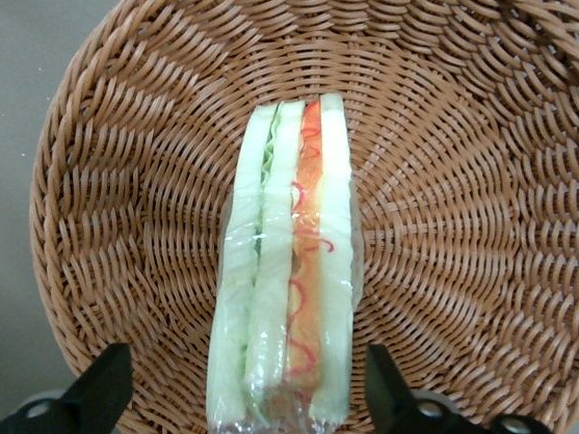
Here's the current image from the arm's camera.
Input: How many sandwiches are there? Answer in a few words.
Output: Just one.
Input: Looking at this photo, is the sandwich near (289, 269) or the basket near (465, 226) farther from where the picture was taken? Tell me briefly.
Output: The basket, by depth.
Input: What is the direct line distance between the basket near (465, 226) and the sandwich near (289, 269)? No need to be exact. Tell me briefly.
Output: Estimated: 0.12 m.
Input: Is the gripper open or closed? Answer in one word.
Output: Open
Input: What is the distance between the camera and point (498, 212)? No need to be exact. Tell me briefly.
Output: Close to 0.22 m.
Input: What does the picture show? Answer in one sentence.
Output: A wrapped sandwich with pale bread, green and orange fillings and red squiggles lies in a brown woven basket, with two black gripper fingers at the bottom edge.
